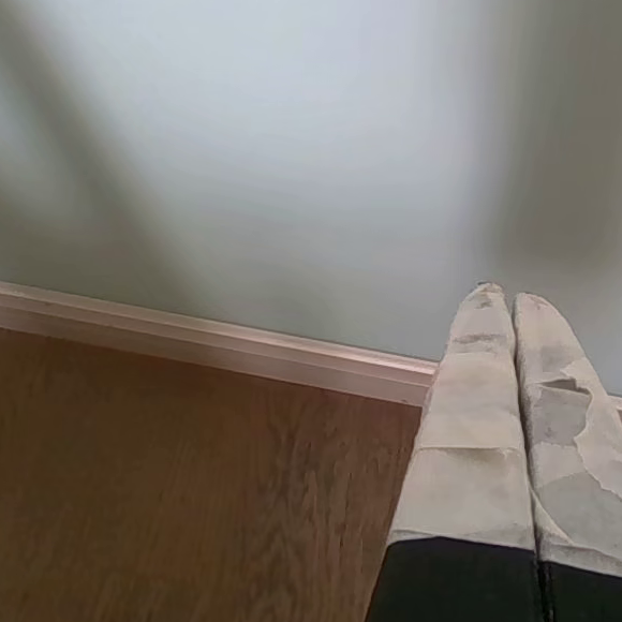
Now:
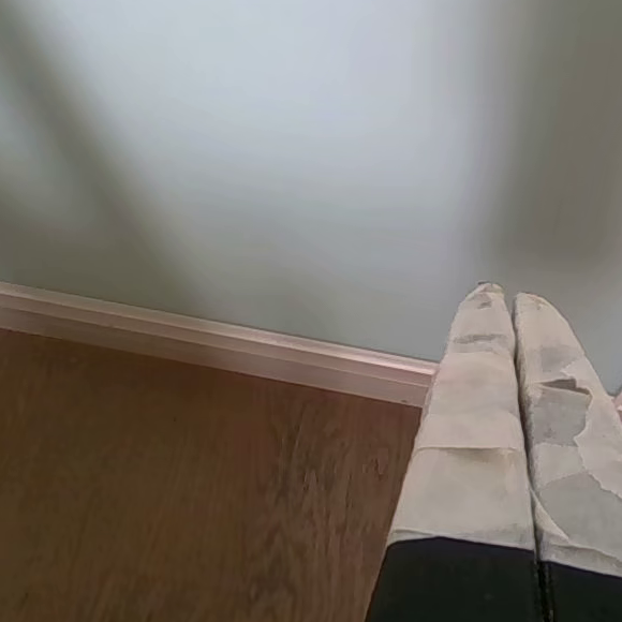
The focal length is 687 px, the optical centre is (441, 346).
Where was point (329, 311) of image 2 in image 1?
[329, 311]
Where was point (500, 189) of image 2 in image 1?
[501, 189]
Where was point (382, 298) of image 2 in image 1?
[382, 298]
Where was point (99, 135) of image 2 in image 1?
[98, 135]
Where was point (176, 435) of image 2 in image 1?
[176, 435]
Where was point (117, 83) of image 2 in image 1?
[116, 82]
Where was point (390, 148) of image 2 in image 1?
[391, 148]
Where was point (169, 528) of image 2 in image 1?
[169, 528]
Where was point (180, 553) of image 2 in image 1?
[180, 554]
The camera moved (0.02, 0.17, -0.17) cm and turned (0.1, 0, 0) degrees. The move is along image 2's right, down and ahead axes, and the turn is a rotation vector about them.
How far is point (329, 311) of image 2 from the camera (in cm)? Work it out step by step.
In image 1: (329, 311)
Lens distortion: small
Corrected for the turn = (329, 311) rotated by (-0.1, 0, 0) degrees = (329, 312)
Shift in y = 312 - 311 = 1 px, too small to triangulate
Depth by eye ~ 68.1 cm
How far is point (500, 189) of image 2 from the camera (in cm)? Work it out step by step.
In image 1: (501, 189)
Lens distortion: small
Corrected for the turn = (501, 189) rotated by (-0.1, 0, 0) degrees = (501, 190)
Shift in x = 501 - 500 = 1 px, too small to triangulate
Depth by eye ~ 47.4 cm
